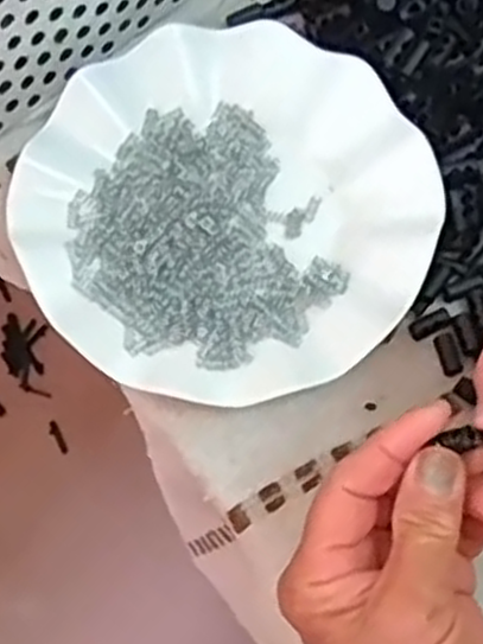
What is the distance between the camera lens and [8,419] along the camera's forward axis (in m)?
0.898

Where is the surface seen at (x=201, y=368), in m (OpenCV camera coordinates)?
(-0.017, 0.020, 0.386)

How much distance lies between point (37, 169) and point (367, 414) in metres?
0.186

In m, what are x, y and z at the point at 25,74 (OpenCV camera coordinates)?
(-0.098, -0.111, 0.421)

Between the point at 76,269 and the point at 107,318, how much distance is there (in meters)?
0.028

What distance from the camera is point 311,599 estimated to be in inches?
12.38

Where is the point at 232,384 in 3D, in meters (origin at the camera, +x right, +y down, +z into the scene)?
(-0.004, 0.027, 0.383)

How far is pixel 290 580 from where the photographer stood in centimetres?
32.2

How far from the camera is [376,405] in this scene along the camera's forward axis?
0.398 metres

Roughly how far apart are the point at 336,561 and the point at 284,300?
134mm

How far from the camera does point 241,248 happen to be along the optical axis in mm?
419

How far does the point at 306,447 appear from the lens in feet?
1.289

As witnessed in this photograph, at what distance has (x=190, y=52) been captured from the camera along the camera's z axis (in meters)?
0.445

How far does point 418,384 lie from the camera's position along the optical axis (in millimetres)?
400

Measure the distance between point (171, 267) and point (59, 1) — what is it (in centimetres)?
12.2

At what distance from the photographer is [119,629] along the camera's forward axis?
0.853m
